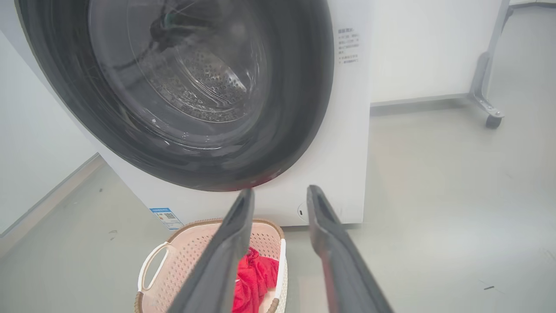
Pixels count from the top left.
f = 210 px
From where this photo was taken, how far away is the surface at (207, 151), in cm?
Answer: It's roughly 45.3 cm from the lens.
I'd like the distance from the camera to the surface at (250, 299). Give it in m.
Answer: Roughly 0.453 m from the viewpoint.
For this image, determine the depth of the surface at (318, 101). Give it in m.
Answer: I'd say 0.299 m.
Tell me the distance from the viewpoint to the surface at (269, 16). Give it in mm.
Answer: That's 252 mm.
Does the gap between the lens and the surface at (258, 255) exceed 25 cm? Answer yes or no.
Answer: yes
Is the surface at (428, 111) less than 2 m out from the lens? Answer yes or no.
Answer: yes
